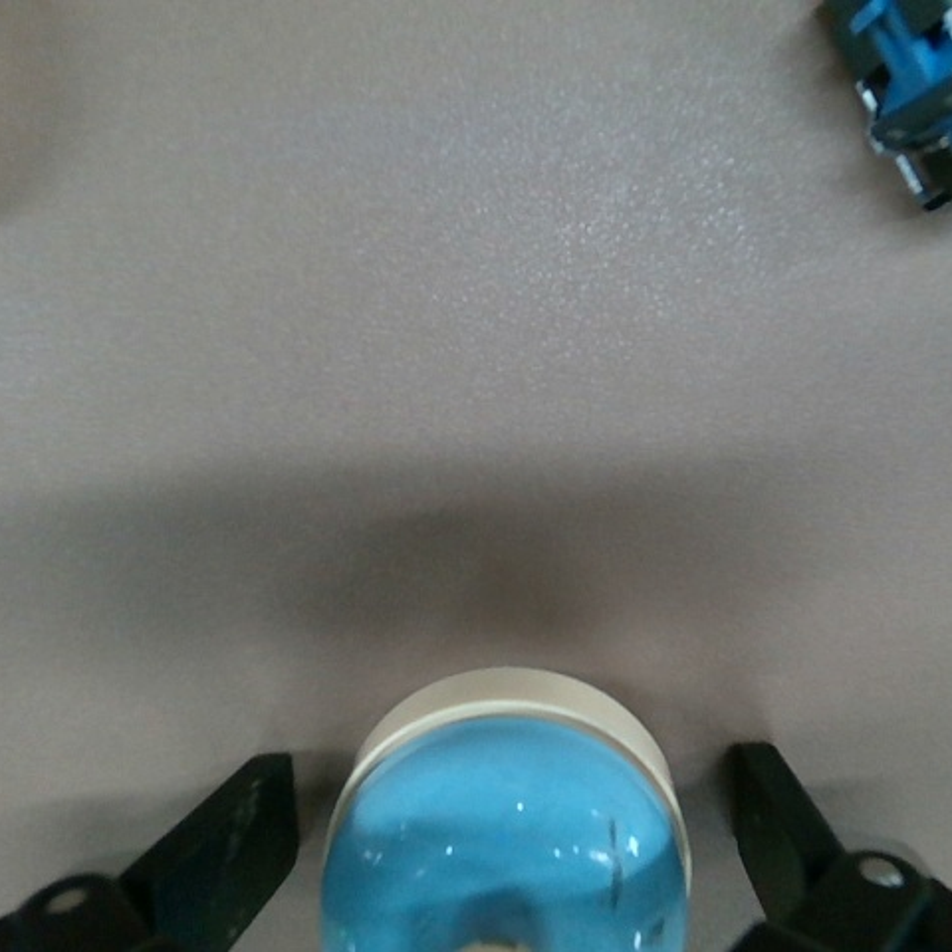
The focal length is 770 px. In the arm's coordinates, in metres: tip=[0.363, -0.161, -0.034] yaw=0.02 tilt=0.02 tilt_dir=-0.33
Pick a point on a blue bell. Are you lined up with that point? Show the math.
Blue bell: pixel (502, 824)
Spot straight below the gripper: (512, 758)
Offset right in the picture ≈ 0.001 m
Offset up in the picture ≈ 0.014 m (measured parallel to the ground, though from here the point appears below the landing spot)
Picture right, in the arm's axes = (cos(yaw), sin(yaw)) = (cos(0.02), sin(0.02)) = (1.000, 0.020)
Picture up, in the arm's axes = (-sin(yaw), cos(yaw)) = (-0.020, 1.000)
Move = offset right * picture right + offset up * picture up = 0.001 * (1.000, 0.020) + 0.014 * (-0.020, 1.000) = (0.001, 0.014) m
Target = tip + move = (0.363, -0.161) + (0.001, 0.014) = (0.364, -0.147) m
Length of the move = sqrt(0.001^2 + 0.014^2) = 0.014 m
Lined up (within 0.02 m)? 0.014 < 0.02, so yes
